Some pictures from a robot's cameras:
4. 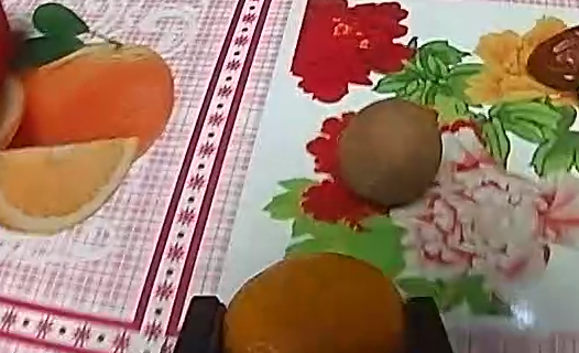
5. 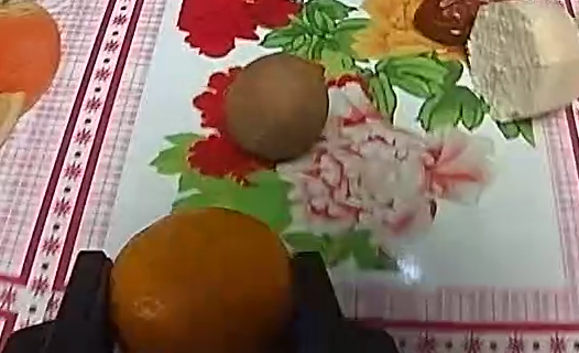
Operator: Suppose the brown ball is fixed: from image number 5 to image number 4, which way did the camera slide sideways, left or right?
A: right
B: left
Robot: B: left
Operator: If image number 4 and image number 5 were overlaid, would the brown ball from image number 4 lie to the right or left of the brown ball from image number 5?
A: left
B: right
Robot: B: right
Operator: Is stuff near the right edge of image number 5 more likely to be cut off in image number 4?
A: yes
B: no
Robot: A: yes
